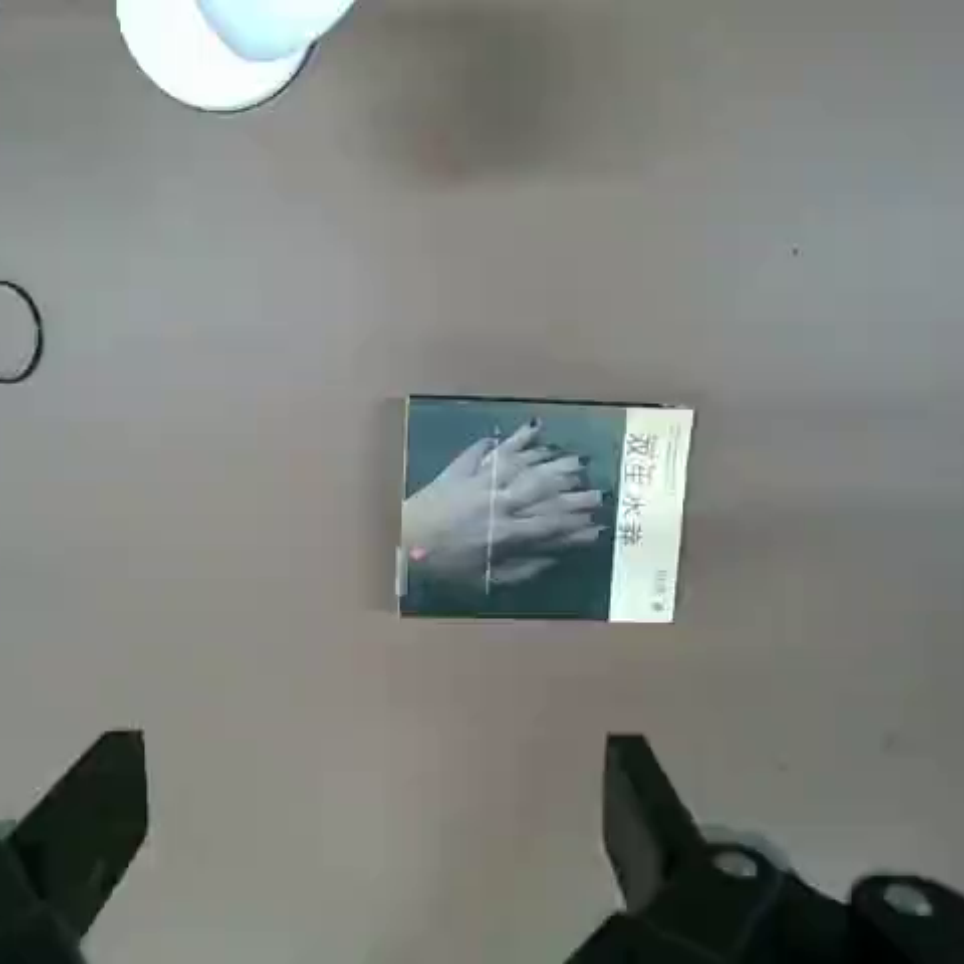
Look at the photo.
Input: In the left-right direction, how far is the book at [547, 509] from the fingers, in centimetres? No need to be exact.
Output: right 9
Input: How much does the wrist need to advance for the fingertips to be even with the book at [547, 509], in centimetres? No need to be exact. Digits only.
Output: 42
